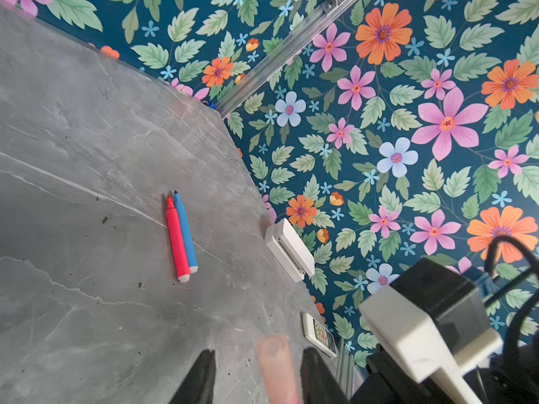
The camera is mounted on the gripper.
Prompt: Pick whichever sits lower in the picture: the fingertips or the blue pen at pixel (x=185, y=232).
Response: the fingertips

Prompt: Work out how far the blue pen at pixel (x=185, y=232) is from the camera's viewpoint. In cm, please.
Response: 34.5

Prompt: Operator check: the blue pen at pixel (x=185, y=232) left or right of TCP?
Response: left

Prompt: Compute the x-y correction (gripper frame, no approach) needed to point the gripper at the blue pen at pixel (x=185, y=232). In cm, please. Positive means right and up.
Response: [-10.1, -7.7]

